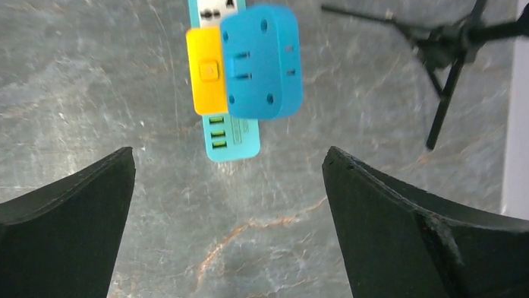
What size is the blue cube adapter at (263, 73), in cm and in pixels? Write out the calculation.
Actual size ≈ 6.4 cm
Edge pixels: (257, 4), (267, 119)
Apparent size = sqrt((267 - 257)^2 + (119 - 4)^2) = 115 px
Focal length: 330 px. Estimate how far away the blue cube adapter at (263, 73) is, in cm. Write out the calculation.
Distance = focal length * actual size / apparent size = 330 * 6.4 / 115 = 18.4 cm
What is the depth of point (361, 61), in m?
0.33
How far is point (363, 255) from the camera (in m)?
0.10
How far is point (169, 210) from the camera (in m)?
0.32
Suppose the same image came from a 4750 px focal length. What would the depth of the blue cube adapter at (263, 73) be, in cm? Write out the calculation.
Distance = focal length * actual size / apparent size = 4750 * 6.4 / 115 = 264.3 cm
